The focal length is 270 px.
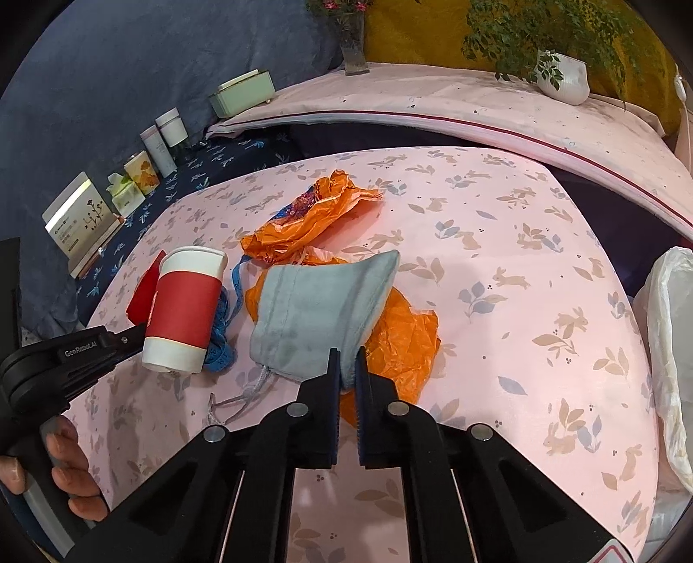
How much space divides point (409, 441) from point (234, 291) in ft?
0.657

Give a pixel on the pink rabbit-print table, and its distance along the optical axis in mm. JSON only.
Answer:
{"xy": [519, 303], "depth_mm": 157}

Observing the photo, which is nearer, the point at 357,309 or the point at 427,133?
the point at 357,309

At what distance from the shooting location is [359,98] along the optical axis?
1.327ft

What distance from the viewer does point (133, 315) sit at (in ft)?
0.546

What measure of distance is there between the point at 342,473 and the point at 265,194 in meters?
0.315

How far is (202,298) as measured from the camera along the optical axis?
0.159 metres

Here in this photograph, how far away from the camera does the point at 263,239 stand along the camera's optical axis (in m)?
0.189

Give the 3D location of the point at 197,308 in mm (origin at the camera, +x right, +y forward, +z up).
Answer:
(-98, 155, -11)

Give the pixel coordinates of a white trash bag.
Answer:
(671, 346)

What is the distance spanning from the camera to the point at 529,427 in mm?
110

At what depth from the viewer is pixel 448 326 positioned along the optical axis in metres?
0.162

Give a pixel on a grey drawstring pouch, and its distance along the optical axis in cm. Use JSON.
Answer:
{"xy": [320, 312], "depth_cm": 15.3}

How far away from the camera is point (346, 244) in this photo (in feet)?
0.747

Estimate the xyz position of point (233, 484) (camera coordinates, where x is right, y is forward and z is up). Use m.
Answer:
(-0.033, 0.058, -0.056)

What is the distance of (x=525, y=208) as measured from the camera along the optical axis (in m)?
0.211

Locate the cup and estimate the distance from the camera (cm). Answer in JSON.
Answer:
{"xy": [184, 310], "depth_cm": 14.8}

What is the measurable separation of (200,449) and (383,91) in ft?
2.103

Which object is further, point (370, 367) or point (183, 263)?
point (183, 263)

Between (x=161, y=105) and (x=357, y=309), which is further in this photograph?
(x=161, y=105)

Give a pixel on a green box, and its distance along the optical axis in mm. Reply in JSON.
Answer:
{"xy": [243, 93], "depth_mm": 607}

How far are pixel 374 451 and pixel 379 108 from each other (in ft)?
1.539
